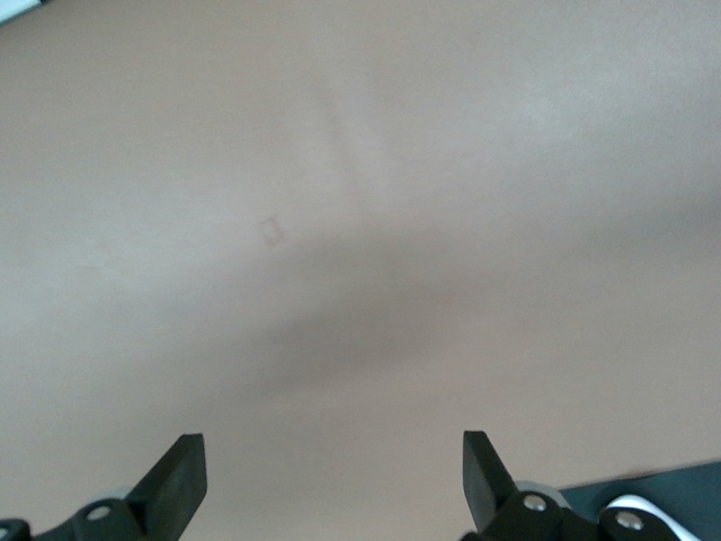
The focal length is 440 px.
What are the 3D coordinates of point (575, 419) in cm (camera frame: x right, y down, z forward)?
(21.6, 14.8, 44.4)

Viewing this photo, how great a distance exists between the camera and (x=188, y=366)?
0.497 m

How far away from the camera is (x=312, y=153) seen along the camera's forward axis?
1.387ft

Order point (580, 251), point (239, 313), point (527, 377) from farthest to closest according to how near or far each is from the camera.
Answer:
1. point (239, 313)
2. point (527, 377)
3. point (580, 251)

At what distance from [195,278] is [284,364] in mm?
134

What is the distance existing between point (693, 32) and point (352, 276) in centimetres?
35.7

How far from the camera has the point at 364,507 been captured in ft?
1.654

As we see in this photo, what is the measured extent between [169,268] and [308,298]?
0.157m

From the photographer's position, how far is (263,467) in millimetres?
512

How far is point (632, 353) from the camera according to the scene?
0.421 metres

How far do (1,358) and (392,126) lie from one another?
54.5cm

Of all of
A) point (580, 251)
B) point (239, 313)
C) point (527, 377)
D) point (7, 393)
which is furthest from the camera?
point (7, 393)

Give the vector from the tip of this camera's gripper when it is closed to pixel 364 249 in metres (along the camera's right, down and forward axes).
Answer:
(0.011, -0.088, 0.272)

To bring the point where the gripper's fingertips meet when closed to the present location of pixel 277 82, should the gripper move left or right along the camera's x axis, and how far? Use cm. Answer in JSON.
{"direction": "left", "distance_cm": 7.1}

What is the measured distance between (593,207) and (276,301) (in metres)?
0.322

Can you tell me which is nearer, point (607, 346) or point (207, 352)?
point (607, 346)

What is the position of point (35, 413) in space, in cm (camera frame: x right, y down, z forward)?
(-41.3, 17.3, 54.4)

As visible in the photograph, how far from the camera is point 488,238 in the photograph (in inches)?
16.41

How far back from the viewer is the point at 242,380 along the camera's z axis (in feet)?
1.609

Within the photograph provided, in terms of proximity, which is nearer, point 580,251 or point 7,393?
point 580,251

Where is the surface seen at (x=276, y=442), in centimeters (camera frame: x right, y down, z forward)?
(-10.1, 19.2, 50.2)

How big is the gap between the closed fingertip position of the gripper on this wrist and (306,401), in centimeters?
33.4

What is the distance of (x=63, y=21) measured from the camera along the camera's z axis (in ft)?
1.399

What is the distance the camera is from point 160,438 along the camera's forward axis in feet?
1.722

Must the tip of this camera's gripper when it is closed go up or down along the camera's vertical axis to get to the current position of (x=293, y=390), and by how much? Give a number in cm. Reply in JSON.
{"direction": "down", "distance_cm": 6.5}

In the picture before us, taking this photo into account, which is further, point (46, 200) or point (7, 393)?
point (7, 393)

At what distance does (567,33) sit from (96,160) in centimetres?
47.1
